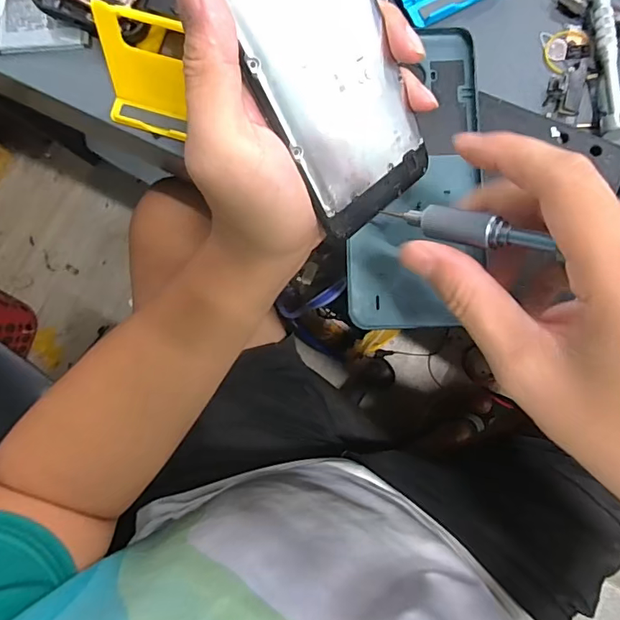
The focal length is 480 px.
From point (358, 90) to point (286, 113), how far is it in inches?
1.53

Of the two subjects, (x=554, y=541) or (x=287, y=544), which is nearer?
(x=287, y=544)

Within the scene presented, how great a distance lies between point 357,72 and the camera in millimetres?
211

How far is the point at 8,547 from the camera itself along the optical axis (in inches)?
10.98

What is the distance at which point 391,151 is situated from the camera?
23.6 cm

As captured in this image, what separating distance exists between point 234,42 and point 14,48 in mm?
229

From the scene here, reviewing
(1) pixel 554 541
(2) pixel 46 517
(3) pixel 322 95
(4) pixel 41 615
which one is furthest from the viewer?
(1) pixel 554 541

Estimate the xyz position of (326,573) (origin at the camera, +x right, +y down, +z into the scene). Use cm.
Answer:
(1.4, 16.9, 32.7)

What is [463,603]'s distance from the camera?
1.089 feet

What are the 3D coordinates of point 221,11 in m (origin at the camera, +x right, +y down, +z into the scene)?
(-0.031, -0.111, 0.168)

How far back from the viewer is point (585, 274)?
6.00 inches

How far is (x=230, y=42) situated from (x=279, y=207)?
6.6 centimetres

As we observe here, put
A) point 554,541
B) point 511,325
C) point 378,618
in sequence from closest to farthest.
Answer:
point 511,325, point 378,618, point 554,541

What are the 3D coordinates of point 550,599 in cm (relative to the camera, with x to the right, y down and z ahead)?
(23.6, 27.6, 46.8)

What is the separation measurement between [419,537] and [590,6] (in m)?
0.41

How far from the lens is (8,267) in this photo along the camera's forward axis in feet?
3.77

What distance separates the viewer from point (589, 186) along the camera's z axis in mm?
150

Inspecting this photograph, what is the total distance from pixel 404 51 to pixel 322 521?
33.2 cm

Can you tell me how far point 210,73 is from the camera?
0.17 m

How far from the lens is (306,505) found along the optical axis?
1.298 ft

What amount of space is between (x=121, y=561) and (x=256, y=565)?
84 millimetres

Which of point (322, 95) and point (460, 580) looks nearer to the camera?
point (322, 95)

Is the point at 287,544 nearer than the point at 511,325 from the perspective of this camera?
No
